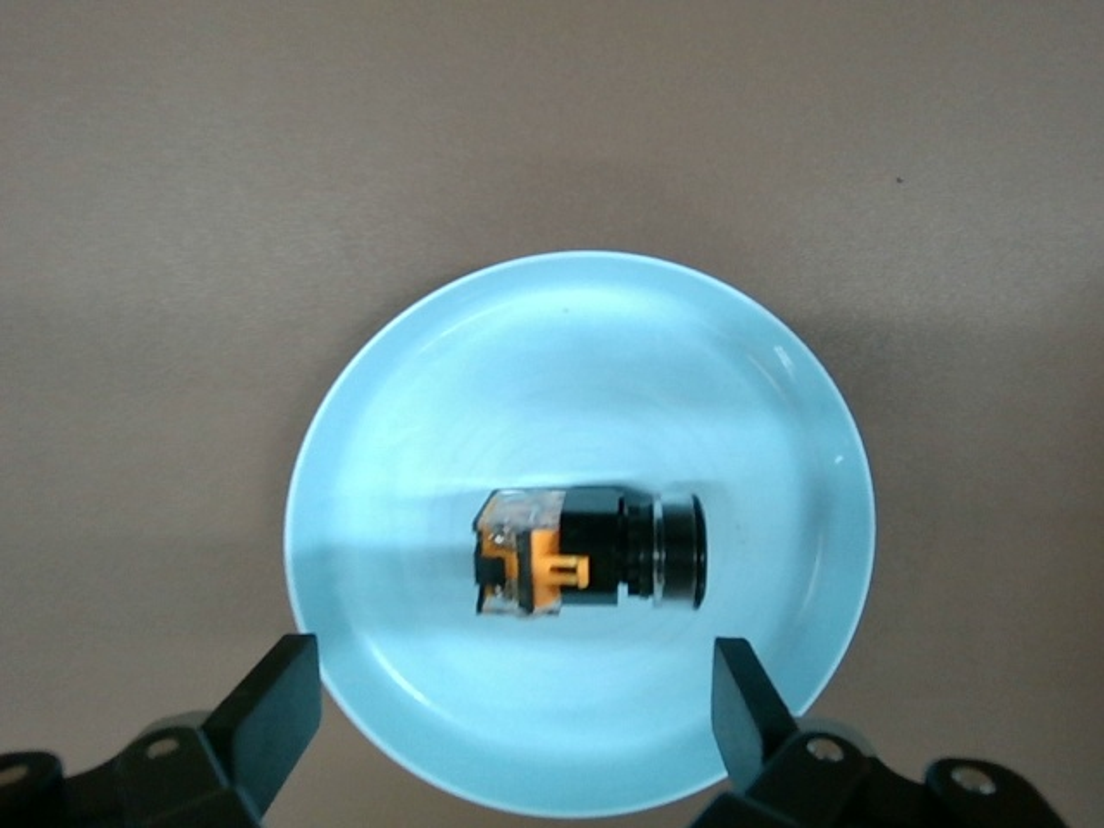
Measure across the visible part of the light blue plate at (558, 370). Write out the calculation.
Real size ≈ 18.5 cm
Edges: (350, 717), (806, 346)
Size in the image = √((806 - 350)² + (717 - 346)²) = 588 px
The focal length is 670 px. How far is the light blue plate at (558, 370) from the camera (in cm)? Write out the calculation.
Depth = focal length · real size / size in the image = 670 · 18.5 / 588 = 21.1 cm
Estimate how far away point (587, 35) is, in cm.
20.5
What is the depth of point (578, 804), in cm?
22.6
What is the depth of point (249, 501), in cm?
22.1
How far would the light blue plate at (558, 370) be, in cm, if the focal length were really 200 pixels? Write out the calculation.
Depth = focal length · real size / size in the image = 200 · 18.5 / 588 = 6.3 cm
